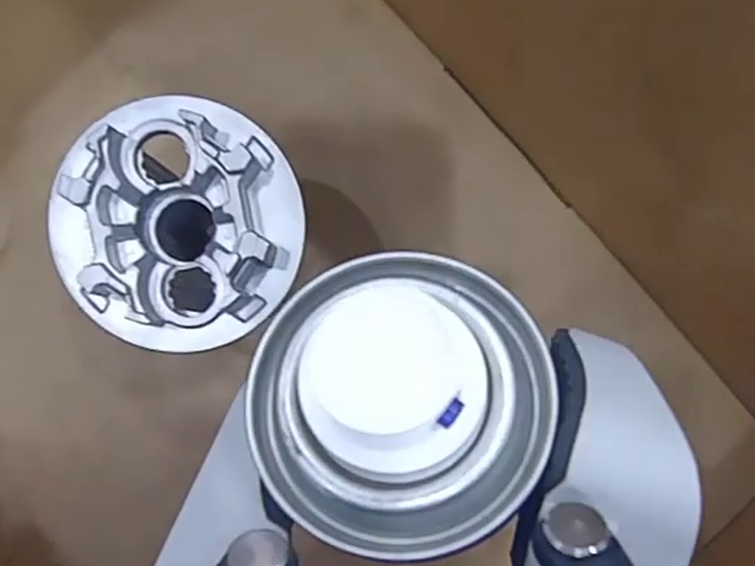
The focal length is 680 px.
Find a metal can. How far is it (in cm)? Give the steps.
Position in the image: (404, 379)
Edges: (246, 407), (555, 407)
Span in pixels = 555 - 246 = 309 px
Real span ≈ 4.3 cm
Depth = focal length · real span / span in pixels = 680 · 4.3 / 309 = 9.5 cm
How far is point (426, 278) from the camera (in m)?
0.096
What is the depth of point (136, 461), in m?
0.210
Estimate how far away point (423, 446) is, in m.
0.091
